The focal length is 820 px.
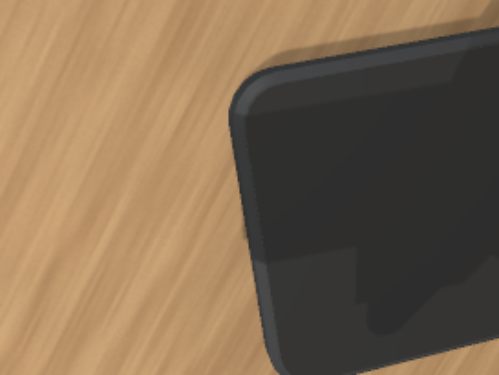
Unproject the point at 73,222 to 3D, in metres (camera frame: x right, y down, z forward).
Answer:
(-0.034, 0.007, 0.161)

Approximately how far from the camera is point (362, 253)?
0.166 m

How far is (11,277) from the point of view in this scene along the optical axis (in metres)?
0.162

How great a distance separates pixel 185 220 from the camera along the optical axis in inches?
6.51

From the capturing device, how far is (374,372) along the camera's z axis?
0.609 feet

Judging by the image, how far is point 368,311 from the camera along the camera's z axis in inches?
6.72

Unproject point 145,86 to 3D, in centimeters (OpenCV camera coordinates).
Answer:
(-1.9, -1.9, 15.6)

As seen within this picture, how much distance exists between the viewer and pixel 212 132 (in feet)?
0.529

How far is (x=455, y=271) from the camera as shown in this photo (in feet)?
0.565

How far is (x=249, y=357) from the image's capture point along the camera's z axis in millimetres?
178

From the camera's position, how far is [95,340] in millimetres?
169
